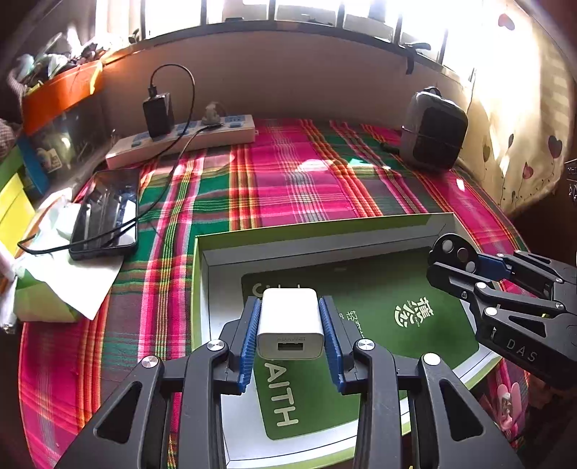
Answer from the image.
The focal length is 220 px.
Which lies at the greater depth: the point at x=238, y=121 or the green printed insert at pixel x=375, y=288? The point at x=238, y=121.
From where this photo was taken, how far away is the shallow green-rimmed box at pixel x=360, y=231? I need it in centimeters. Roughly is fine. Around 17 centimeters.
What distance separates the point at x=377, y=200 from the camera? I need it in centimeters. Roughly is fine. Around 24 centimeters.
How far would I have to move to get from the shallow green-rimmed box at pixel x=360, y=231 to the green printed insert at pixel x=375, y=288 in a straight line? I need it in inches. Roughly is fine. Around 2 inches.
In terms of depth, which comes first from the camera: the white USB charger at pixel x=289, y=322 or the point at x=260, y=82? The white USB charger at pixel x=289, y=322.
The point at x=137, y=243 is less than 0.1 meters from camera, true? No.
